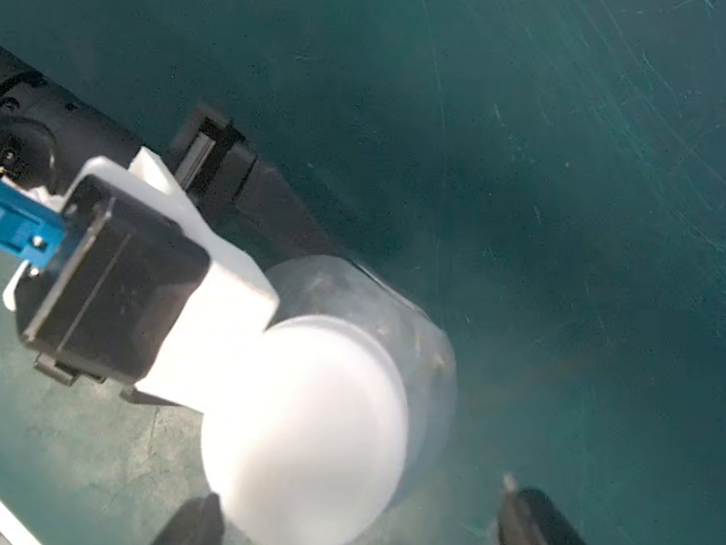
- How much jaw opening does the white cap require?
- 1.5 in
